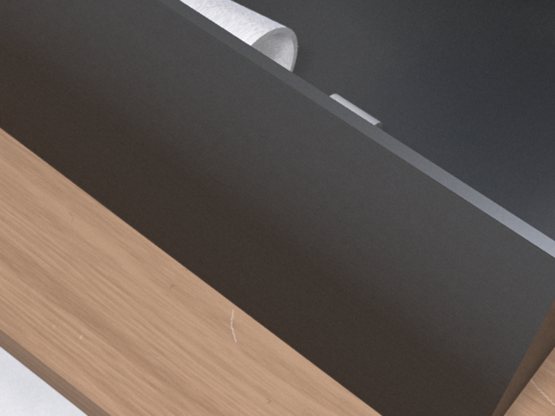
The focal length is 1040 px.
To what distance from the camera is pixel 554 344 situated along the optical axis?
17.99 inches

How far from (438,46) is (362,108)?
6.3 cm

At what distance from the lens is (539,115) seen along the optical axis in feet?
1.784

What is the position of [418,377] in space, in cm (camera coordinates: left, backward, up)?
(-5.5, -40.3, -6.6)

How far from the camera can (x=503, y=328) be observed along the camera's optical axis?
0.340 m

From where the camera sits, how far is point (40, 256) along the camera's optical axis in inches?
19.17

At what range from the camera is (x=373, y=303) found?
38.8cm

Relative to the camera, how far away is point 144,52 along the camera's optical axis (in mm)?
377

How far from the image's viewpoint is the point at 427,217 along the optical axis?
0.327 metres

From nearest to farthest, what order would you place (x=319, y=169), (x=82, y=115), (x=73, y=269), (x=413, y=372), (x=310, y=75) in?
(x=319, y=169)
(x=413, y=372)
(x=82, y=115)
(x=73, y=269)
(x=310, y=75)

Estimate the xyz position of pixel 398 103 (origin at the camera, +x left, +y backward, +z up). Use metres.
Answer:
(-0.063, -0.544, 0.055)

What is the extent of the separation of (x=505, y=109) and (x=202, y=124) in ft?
0.719

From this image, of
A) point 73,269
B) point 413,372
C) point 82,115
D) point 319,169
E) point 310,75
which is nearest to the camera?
point 319,169

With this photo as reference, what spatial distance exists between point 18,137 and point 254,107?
0.207m

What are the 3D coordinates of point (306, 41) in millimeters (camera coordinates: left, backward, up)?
(-16, -566, 91)

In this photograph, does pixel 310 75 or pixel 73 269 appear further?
pixel 310 75

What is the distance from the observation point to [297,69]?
0.555 metres

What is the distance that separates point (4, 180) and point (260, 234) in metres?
0.162

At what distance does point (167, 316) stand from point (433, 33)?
0.224 metres

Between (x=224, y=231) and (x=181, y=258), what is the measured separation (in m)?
0.056

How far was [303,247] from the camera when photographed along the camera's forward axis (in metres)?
0.395

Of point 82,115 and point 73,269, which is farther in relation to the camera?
point 73,269
